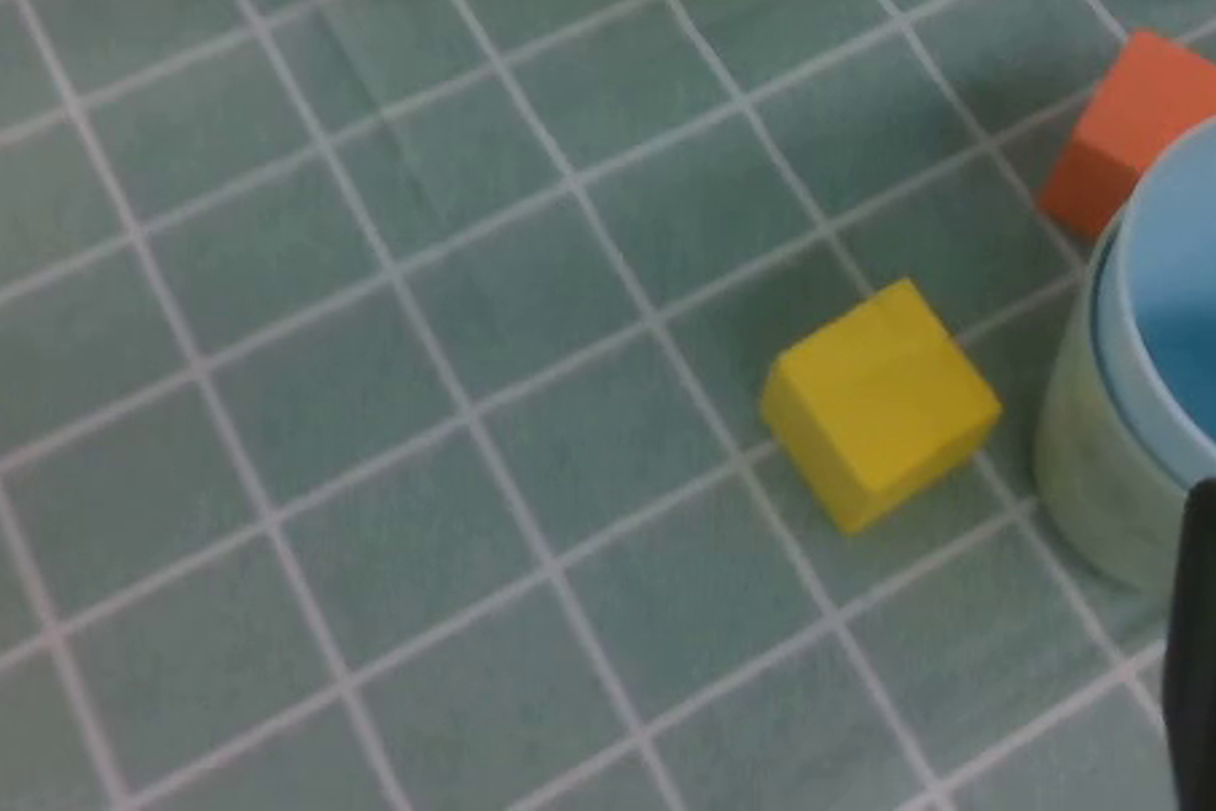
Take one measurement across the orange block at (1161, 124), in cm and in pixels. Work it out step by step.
Real size ≈ 5.3 cm
Opposite edges: (1089, 238), (1203, 59)
Size in pixels = √((1203 - 1089)² + (238 - 59)²) = 212 px
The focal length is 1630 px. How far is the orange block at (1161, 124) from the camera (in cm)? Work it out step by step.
Distance = focal length · real size / size in pixels = 1630 · 5.3 / 212 = 40.8 cm
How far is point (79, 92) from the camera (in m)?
0.438
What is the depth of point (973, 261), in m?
0.418
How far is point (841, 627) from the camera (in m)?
0.370
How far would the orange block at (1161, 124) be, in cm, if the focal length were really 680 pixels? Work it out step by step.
Distance = focal length · real size / size in pixels = 680 · 5.3 / 212 = 17.0 cm
